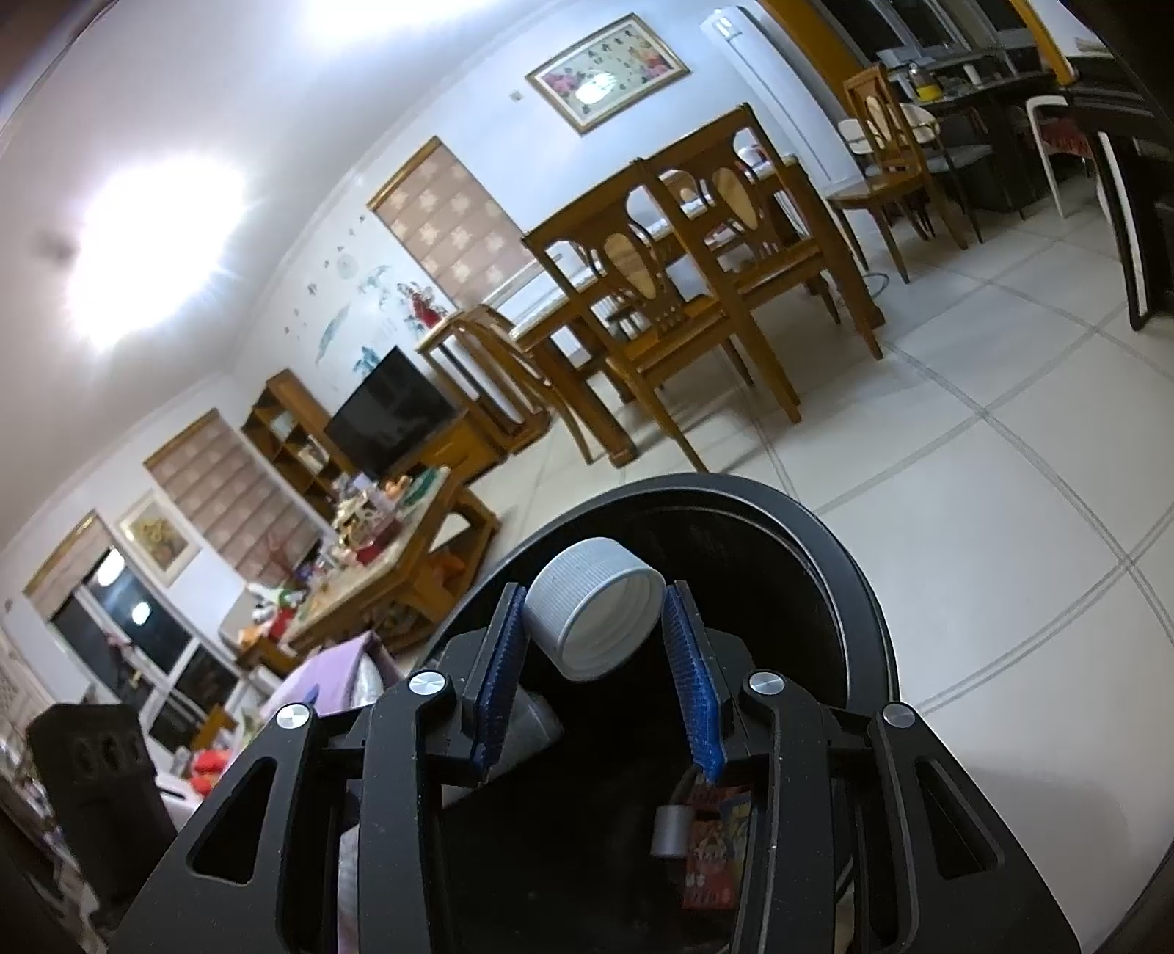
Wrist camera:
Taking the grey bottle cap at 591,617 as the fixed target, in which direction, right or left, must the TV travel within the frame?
right
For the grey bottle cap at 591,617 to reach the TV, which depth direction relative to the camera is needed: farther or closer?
farther
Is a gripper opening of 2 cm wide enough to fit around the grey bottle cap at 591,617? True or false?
false
